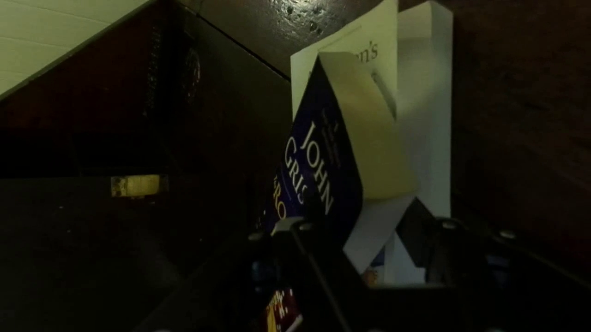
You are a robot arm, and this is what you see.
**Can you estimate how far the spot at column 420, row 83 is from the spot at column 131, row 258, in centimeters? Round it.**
About 28 cm, straight-line.

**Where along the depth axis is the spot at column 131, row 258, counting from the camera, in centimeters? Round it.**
It's roughly 30 cm from the lens.

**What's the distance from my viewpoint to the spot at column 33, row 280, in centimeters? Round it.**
26 cm.

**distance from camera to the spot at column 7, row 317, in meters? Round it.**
About 0.25 m from the camera.

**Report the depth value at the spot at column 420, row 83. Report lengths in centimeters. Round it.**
Roughly 20 cm.

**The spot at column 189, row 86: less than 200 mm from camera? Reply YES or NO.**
NO

